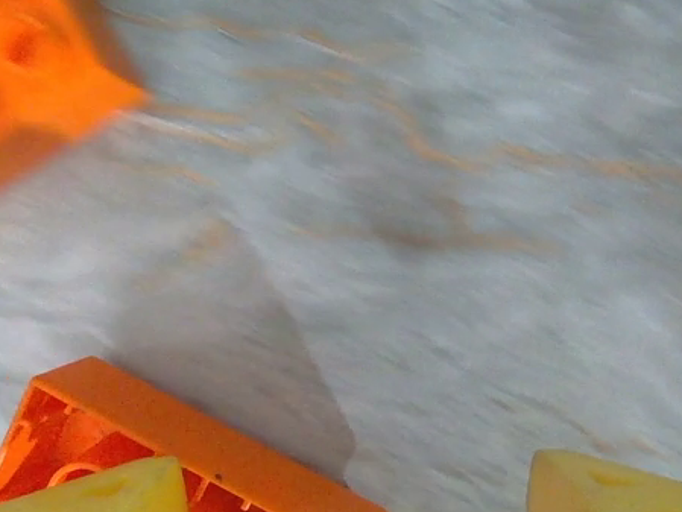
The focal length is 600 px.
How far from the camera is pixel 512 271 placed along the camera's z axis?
0.109 metres

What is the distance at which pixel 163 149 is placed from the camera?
0.378 ft

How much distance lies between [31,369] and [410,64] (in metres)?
0.096

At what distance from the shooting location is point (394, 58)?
0.362 feet

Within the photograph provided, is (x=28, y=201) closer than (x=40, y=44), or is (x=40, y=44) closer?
(x=40, y=44)

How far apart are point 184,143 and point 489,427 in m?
0.079

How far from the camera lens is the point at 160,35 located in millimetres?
115

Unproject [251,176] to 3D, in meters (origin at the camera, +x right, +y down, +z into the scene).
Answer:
(-0.017, -0.015, 0.114)

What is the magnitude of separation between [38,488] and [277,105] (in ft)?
0.270

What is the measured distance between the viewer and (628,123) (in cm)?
10.7

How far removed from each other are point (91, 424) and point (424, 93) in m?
0.086

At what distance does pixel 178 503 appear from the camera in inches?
3.60

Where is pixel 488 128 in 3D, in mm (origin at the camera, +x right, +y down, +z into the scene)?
(27, -24, 109)

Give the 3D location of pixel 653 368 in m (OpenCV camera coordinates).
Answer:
(0.058, 0.021, 0.107)

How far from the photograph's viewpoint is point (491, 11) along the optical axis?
0.108 m

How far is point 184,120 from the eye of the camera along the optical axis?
115mm

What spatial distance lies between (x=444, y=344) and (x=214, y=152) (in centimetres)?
5.7

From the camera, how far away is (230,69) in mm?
114

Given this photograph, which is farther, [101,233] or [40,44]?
[101,233]

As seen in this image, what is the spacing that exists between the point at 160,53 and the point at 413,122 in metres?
0.051
